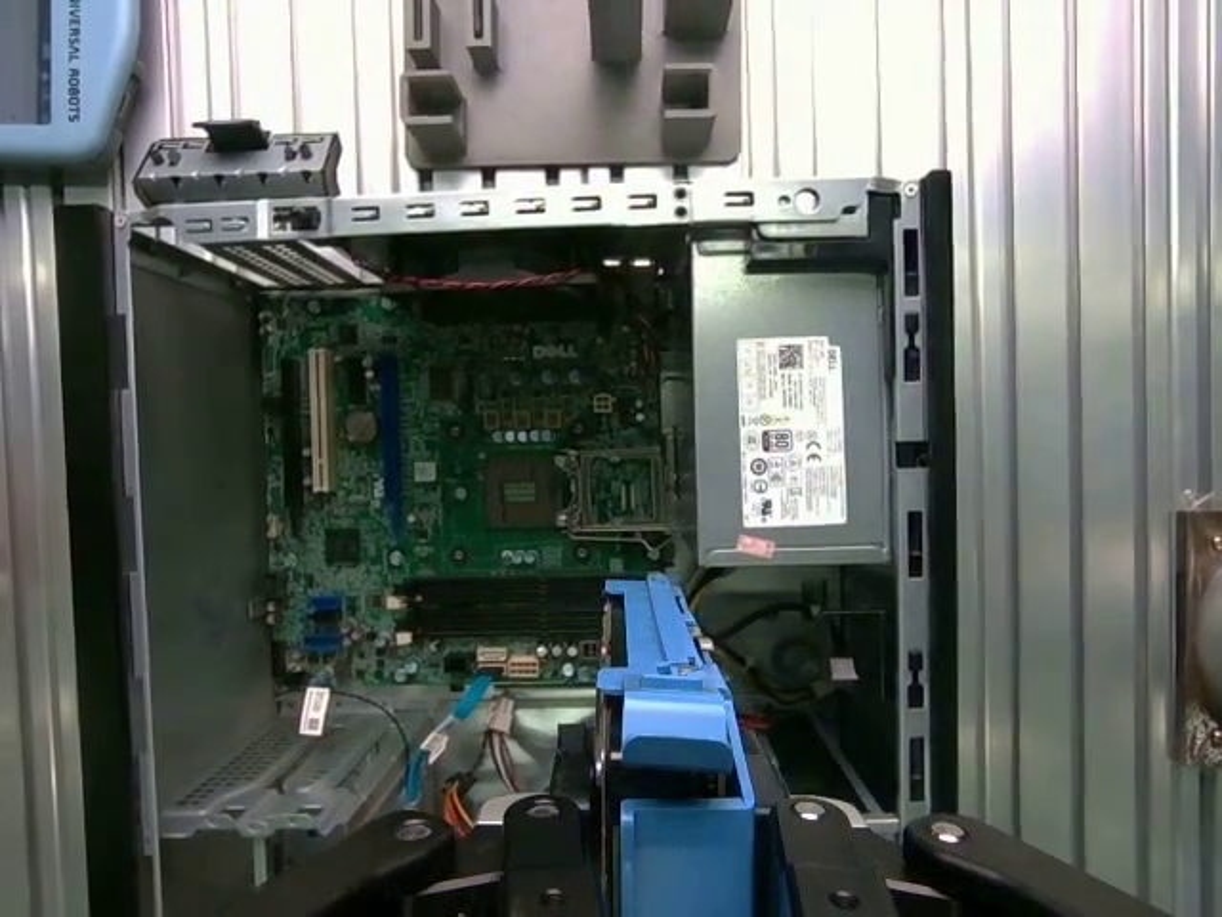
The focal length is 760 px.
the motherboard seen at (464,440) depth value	0.458 metres
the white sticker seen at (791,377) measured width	0.042 metres
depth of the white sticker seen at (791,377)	0.309 metres
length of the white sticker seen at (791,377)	0.077 metres
